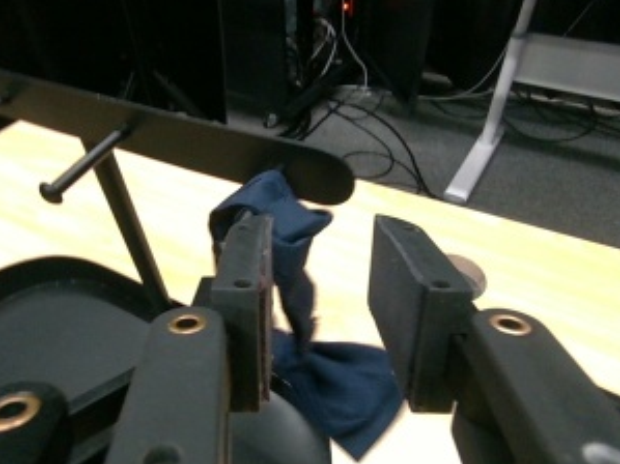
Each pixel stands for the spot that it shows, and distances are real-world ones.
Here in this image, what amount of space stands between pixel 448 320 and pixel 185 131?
0.12 m

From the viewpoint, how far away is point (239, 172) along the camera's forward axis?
0.16m

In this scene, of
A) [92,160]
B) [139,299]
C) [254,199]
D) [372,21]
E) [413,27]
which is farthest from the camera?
[372,21]

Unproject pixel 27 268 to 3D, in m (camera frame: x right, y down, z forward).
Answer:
(-0.217, 0.028, 0.334)

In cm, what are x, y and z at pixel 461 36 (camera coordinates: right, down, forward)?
(57.7, -75.0, 176.1)

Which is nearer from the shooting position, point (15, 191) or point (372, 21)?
point (15, 191)

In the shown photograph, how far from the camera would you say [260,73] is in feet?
5.09

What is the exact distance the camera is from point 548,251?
0.37 m

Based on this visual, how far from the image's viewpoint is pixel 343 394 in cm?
18.8

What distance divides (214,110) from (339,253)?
125.7cm

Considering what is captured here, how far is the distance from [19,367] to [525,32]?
1471 millimetres

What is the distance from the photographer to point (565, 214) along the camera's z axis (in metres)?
1.36

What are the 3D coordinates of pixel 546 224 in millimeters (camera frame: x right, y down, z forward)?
(678, -21, 1332)

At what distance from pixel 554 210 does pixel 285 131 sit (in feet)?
3.07

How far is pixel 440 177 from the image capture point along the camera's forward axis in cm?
150.2

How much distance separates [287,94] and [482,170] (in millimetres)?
707

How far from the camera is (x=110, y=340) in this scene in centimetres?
31.1

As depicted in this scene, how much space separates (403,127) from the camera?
1727 mm

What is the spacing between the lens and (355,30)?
5.876 feet

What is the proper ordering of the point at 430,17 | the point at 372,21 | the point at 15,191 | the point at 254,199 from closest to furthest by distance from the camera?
the point at 254,199
the point at 15,191
the point at 430,17
the point at 372,21

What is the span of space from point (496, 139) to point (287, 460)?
154.8 centimetres

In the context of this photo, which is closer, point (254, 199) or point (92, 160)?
point (254, 199)

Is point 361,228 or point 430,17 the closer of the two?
point 361,228
